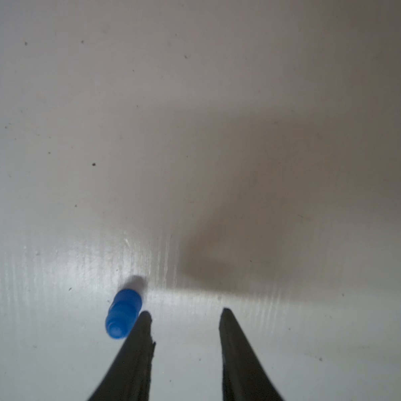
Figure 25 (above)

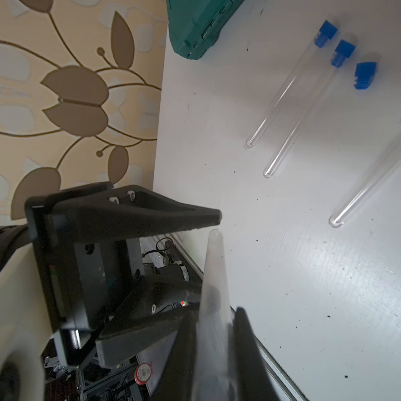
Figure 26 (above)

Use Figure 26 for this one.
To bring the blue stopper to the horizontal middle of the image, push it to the left.
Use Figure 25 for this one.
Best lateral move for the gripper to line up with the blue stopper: left.
